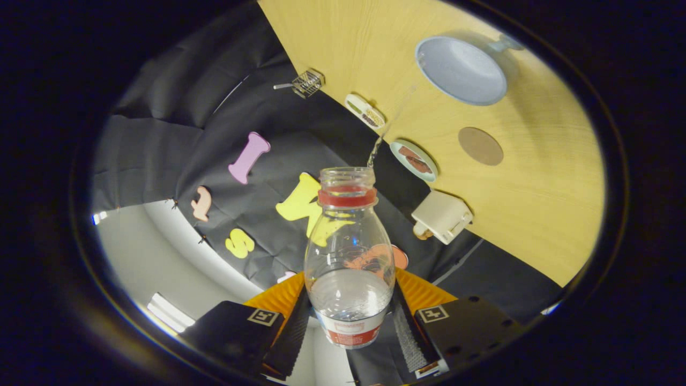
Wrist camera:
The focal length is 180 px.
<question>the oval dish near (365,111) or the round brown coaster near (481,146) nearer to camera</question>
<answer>Closer: the round brown coaster</answer>
